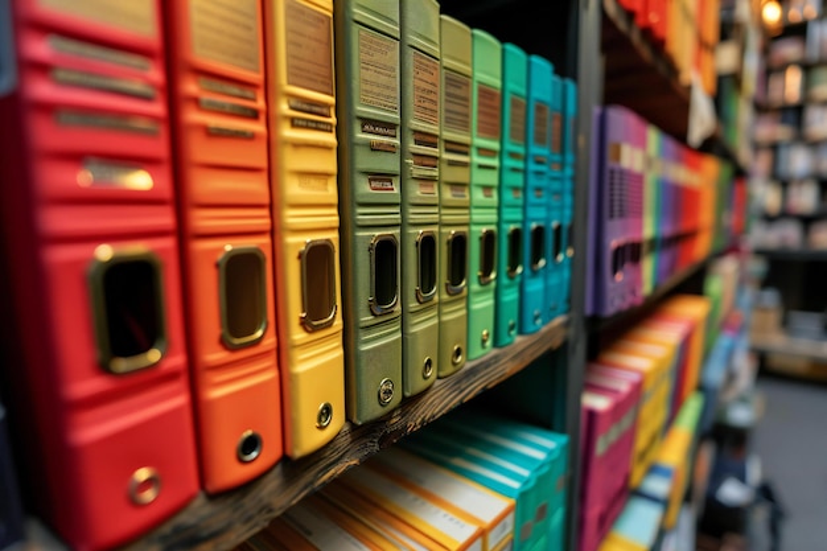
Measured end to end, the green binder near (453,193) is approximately 0.335 meters.
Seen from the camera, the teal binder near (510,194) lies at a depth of 0.593 meters.
